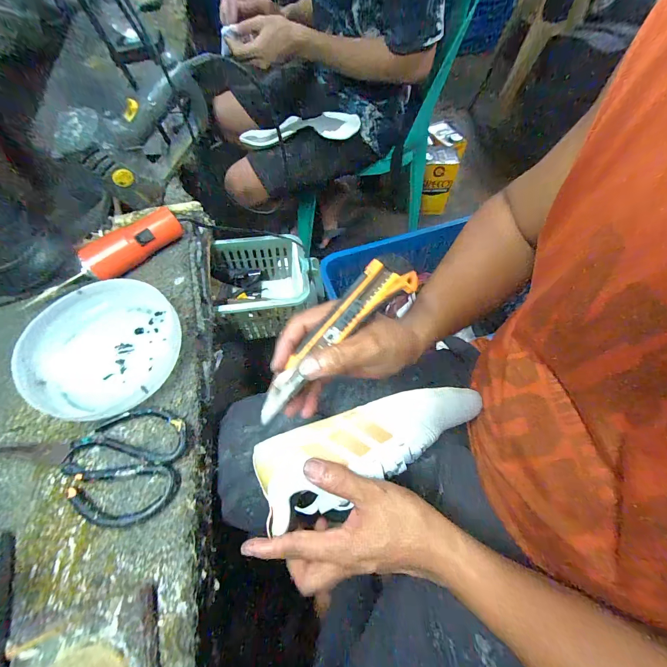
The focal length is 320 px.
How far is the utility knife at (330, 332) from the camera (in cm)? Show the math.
Edges: (260, 414), (418, 275)
Physical size across the line of sight ~ 17.8 cm
Apparent size = sqrt((418 - 260)**2 + (414 - 275)**2) = 210 px
Depth = focal length * physical size / apparent size = 320 * 17.8 / 210 = 27.1 cm
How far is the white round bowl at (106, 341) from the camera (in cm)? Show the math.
Edges: (12, 350), (180, 350)
Physical size across the line of sight ~ 17.9 cm
Apparent size = 180 - 12 = 168 px
Depth = focal length * physical size / apparent size = 320 * 17.9 / 168 = 34.1 cm
